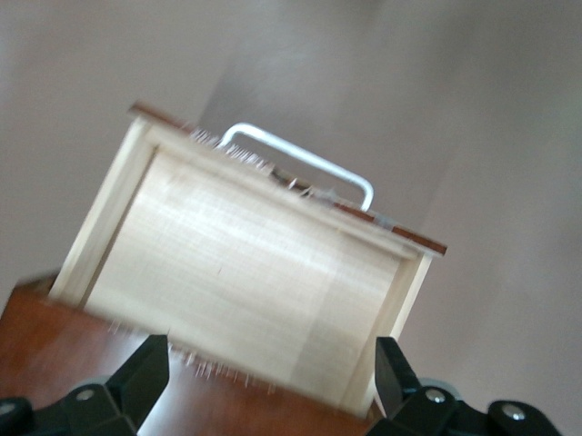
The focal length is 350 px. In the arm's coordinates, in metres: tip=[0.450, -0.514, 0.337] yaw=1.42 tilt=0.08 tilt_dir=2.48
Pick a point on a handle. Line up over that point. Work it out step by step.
Handle: pixel (245, 129)
Where the gripper would land: (277, 275)
Offset right in the picture: about -0.029 m
Offset up in the picture: about 0.155 m
Picture right, in the arm's axes = (cos(yaw), sin(yaw)) = (cos(1.42), sin(1.42)) = (0.150, 0.989)
Picture up, in the arm's axes = (-sin(yaw), cos(yaw)) = (-0.989, 0.150)
Move = offset right * picture right + offset up * picture up = -0.029 * (0.150, 0.989) + 0.155 * (-0.989, 0.150) = (-0.158, -0.005) m
New position = tip + move = (0.450, -0.514) + (-0.158, -0.005) = (0.292, -0.519) m
Length of the move = sqrt((-0.158)^2 + (-0.005)^2) = 0.158 m
Already lined up (within 0.02 m)? 0.158 >= 0.02, so no
